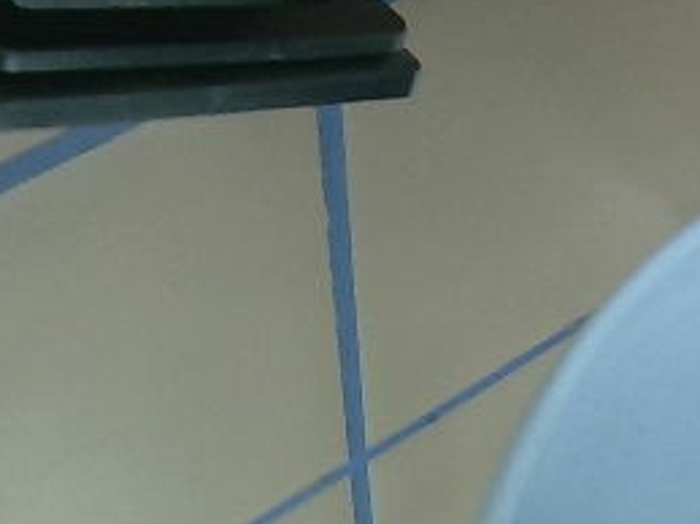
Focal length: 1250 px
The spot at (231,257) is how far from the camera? 42 centimeters
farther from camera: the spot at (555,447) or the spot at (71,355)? the spot at (71,355)
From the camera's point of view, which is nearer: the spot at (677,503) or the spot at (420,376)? the spot at (677,503)
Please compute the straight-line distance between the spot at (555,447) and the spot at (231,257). 24 centimeters
